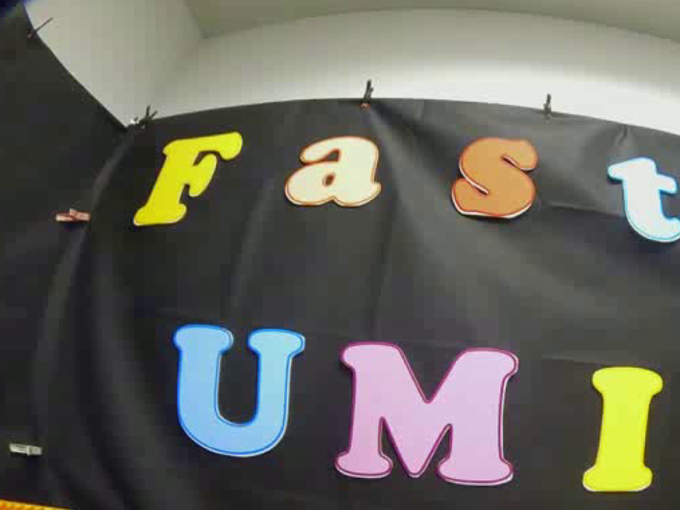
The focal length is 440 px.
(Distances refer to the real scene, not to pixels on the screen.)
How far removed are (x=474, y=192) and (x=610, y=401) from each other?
650 mm

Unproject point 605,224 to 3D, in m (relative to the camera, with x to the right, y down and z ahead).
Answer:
(0.628, -0.108, 0.909)

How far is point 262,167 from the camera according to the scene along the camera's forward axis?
1.155 m

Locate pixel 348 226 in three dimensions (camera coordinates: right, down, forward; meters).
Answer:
(0.017, -0.076, 1.028)

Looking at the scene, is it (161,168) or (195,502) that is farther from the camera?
(161,168)

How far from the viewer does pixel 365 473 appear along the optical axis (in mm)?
782

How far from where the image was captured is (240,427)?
2.843ft

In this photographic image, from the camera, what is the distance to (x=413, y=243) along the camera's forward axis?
0.984m

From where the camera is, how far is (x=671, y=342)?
0.729 m

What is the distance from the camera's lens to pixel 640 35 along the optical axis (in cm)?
153.0

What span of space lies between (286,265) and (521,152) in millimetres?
680

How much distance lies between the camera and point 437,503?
717 mm

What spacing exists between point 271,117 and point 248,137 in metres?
0.101

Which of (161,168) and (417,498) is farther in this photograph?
(161,168)

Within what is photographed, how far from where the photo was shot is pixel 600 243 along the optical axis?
888 millimetres

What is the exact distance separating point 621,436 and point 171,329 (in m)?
1.065

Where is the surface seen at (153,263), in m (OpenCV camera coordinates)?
(-0.508, -0.002, 1.085)

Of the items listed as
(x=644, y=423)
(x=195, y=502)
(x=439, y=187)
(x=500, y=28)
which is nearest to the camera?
(x=644, y=423)

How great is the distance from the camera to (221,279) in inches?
40.11

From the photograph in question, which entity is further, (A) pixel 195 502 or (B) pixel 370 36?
(B) pixel 370 36

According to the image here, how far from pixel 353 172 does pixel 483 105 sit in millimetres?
465

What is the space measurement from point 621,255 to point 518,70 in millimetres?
948

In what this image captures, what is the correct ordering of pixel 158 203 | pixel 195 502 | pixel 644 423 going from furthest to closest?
1. pixel 158 203
2. pixel 195 502
3. pixel 644 423
